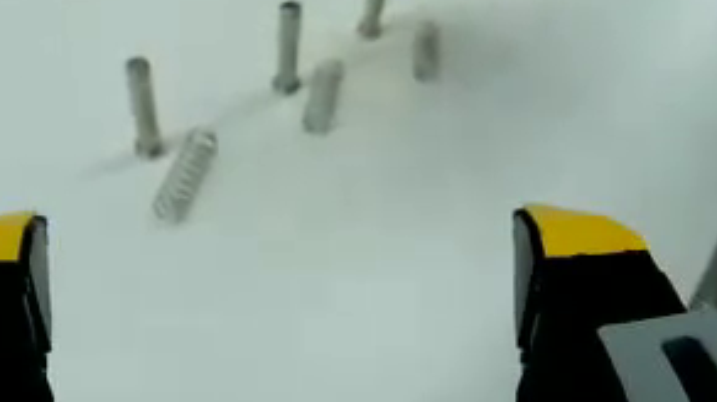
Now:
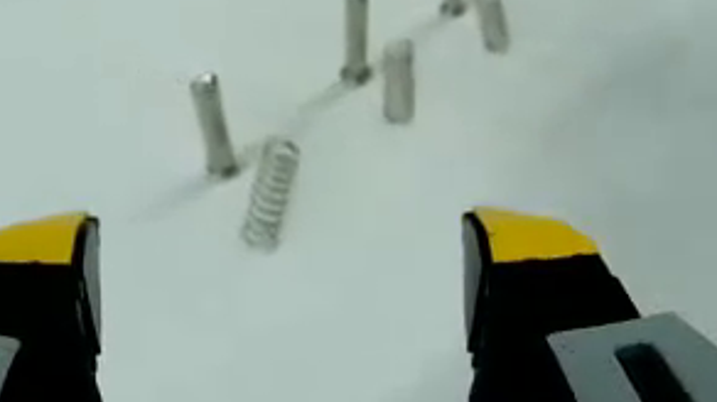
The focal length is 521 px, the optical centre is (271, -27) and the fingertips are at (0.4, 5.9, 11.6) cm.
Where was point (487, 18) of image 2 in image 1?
[419, 48]
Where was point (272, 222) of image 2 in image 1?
[184, 200]
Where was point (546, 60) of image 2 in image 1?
[470, 90]
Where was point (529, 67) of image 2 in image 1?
[453, 95]
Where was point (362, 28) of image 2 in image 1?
[293, 42]
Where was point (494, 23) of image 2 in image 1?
[426, 53]
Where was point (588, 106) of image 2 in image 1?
[506, 135]
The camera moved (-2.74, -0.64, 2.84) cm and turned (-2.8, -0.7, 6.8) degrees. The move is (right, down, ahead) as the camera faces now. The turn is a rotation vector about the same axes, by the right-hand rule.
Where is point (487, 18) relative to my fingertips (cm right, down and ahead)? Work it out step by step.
In image 1: (419, 48)
Lens distortion: too large to triangulate
Depth by eye: about 30.5 cm
Right of the camera: about 13.5 cm
Down from the camera: about 2.8 cm
From the fingertips = (right, down, depth) - fingertips = (13.5, 2.8, 30.5) - (0.4, 5.9, 11.6) = (13.1, -3.1, 18.9) cm
Would closing now pinch that exact spot? no
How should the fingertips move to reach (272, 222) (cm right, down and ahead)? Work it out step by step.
In image 1: (184, 200)
Lens distortion: too large to triangulate
Depth by eye: about 20.5 cm
Right of the camera: about 0.1 cm
Down from the camera: about 10.6 cm
From the fingertips = (right, down, depth) - fingertips = (0.1, 10.6, 20.5) - (0.4, 5.9, 11.6) = (-0.3, 4.7, 8.9) cm
Would closing now pinch that exact spot? no
